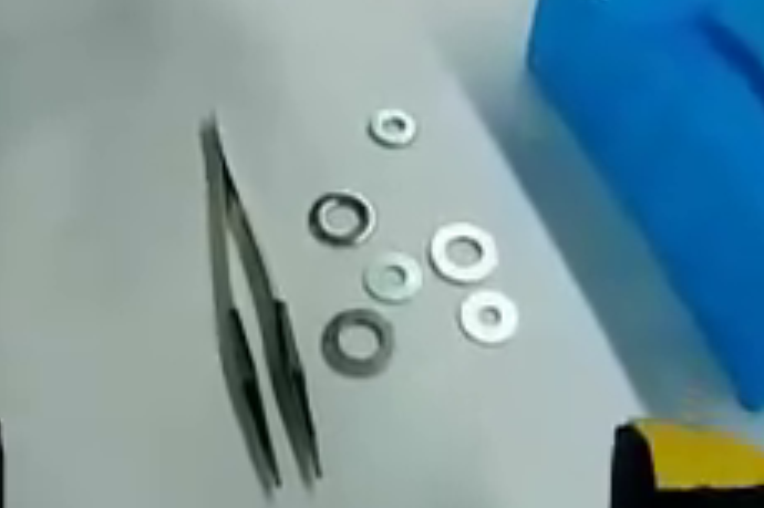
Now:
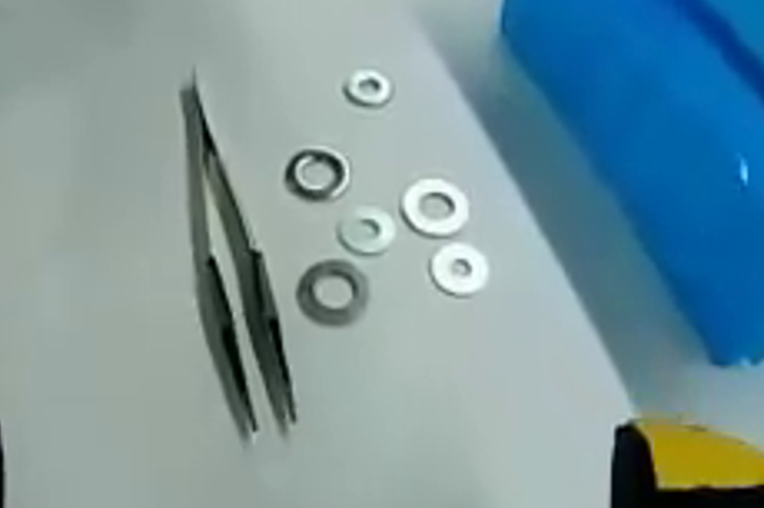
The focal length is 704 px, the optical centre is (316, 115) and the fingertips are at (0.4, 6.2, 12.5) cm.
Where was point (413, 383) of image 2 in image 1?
[440, 432]
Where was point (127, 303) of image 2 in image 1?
[146, 352]
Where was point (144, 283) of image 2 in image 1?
[163, 332]
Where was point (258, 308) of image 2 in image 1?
[282, 361]
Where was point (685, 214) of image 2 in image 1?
[715, 255]
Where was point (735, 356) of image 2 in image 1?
out of view
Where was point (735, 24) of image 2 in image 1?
[762, 55]
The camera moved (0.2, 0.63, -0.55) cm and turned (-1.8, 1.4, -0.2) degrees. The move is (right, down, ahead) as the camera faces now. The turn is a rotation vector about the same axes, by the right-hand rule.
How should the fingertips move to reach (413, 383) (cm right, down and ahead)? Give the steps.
In image 1: (440, 432)
Lens distortion: too large to triangulate
Estimated depth ≈ 16.4 cm
Right of the camera ≈ 2.4 cm
Down from the camera ≈ 6.6 cm
From the fingertips = (right, down, depth) - fingertips = (2.4, 6.6, 16.4) - (0.4, 6.2, 12.5) = (2.0, 0.4, 3.9) cm
Between the fingers? no
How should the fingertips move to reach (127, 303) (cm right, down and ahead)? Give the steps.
In image 1: (146, 352)
Lens distortion: too large to triangulate
Estimated depth ≈ 17.6 cm
Right of the camera ≈ -5.0 cm
Down from the camera ≈ 5.0 cm
From the fingertips = (right, down, depth) - fingertips = (-5.0, 5.0, 17.6) - (0.4, 6.2, 12.5) = (-5.4, -1.2, 5.1) cm
Between the fingers? no
